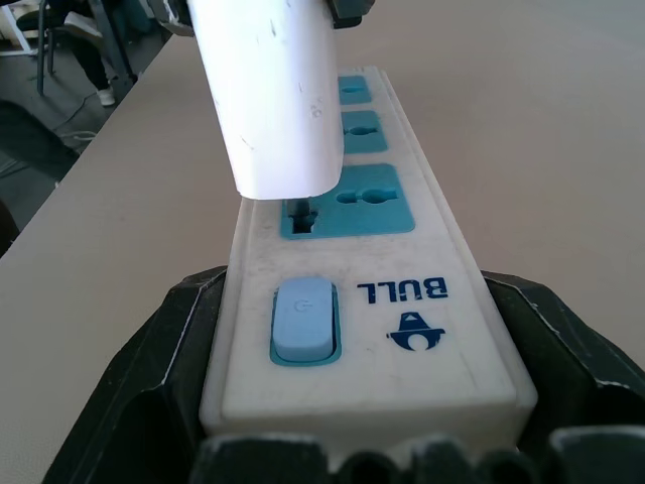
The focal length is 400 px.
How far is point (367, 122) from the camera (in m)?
0.14
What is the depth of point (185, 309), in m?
0.07
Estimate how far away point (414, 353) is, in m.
0.07
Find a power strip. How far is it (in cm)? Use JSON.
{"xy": [428, 362], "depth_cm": 6.7}
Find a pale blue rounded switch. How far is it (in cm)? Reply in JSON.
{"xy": [303, 317], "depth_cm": 7.2}
